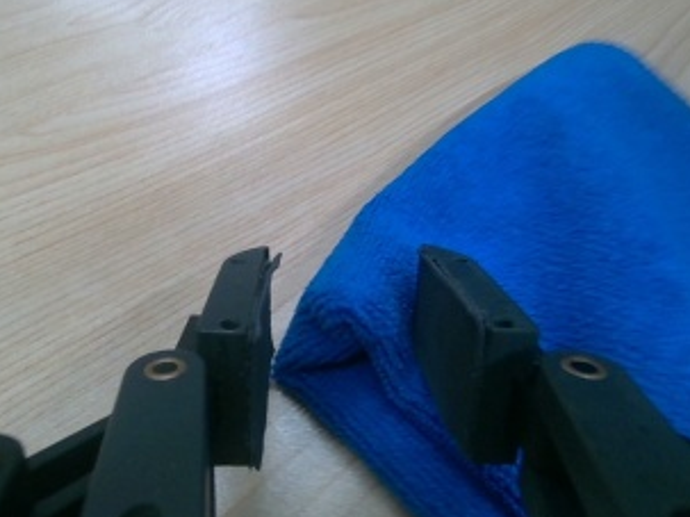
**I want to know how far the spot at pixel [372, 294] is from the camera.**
9.5 centimetres

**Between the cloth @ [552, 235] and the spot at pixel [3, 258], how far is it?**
14.2 centimetres

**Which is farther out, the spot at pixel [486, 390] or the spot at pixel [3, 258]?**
the spot at pixel [3, 258]

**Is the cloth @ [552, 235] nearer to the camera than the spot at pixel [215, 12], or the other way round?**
the cloth @ [552, 235]

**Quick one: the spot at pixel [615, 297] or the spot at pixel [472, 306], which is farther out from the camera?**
the spot at pixel [615, 297]

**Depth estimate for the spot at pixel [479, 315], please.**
7.6 centimetres

